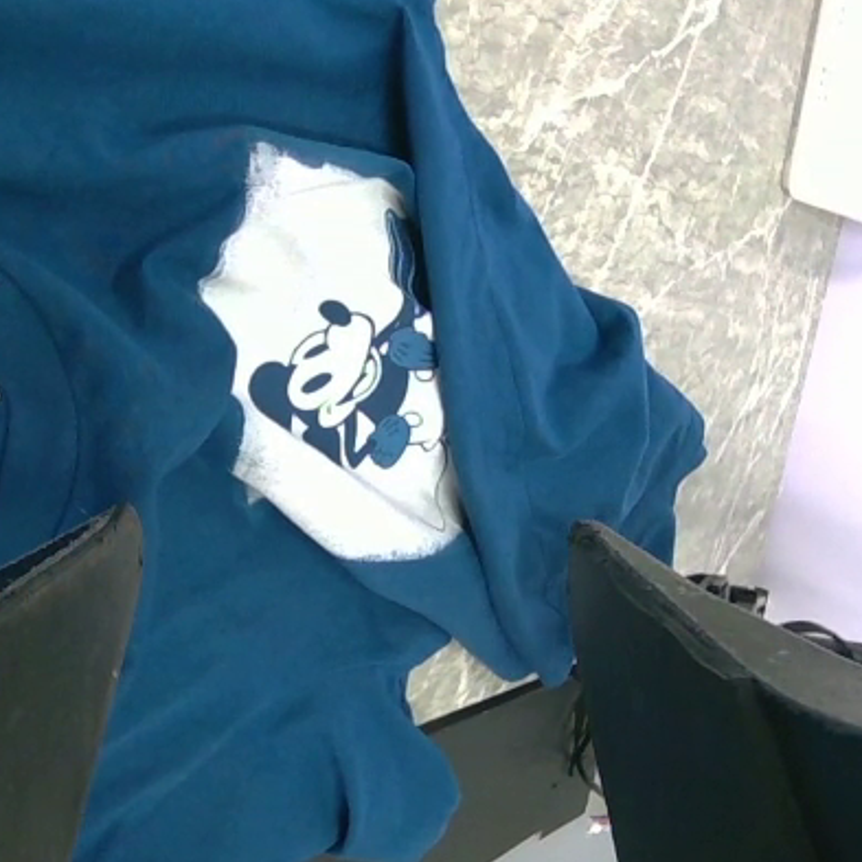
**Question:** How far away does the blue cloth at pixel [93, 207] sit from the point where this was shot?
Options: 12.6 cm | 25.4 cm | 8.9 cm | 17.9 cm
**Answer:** 25.4 cm

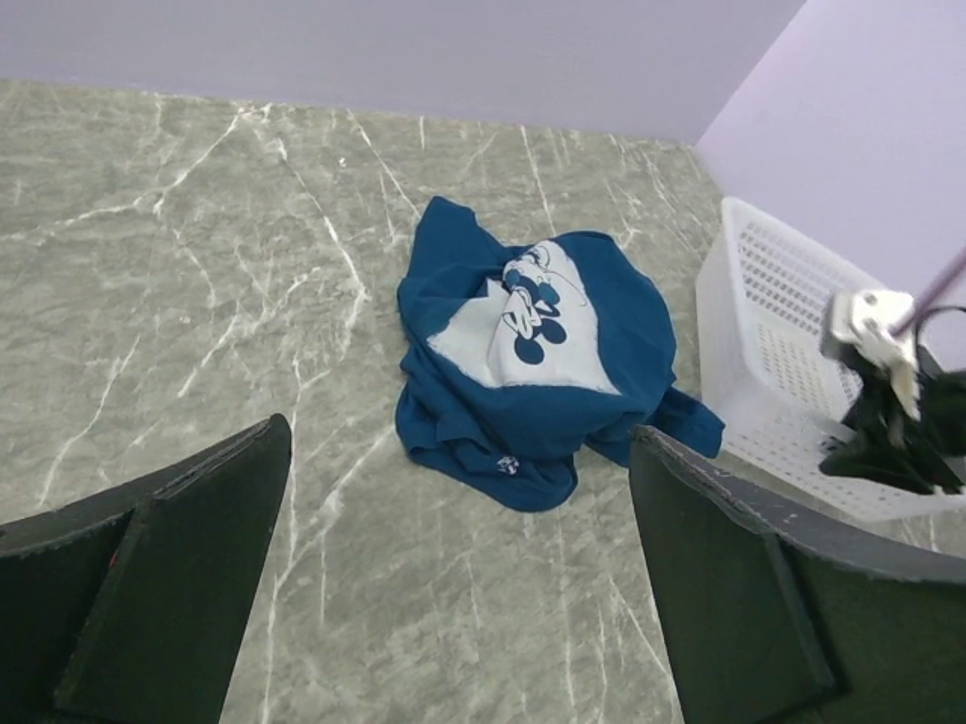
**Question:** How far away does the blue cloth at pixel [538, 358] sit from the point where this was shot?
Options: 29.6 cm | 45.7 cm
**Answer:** 45.7 cm

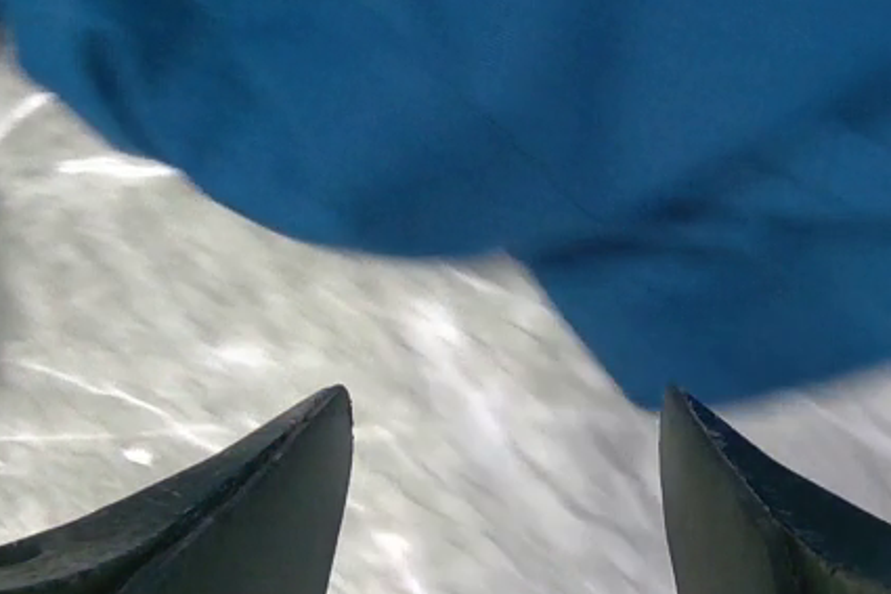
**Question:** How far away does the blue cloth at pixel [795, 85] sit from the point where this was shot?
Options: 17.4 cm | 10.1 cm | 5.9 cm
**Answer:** 17.4 cm

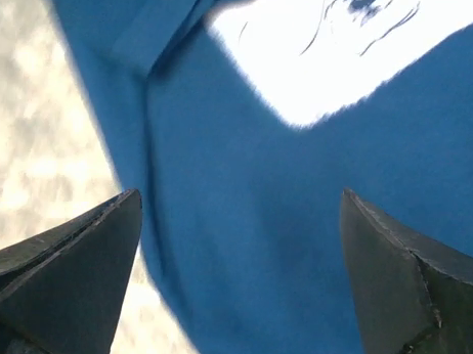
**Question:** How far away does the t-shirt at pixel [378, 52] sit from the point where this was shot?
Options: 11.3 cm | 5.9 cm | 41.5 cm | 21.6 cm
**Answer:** 21.6 cm

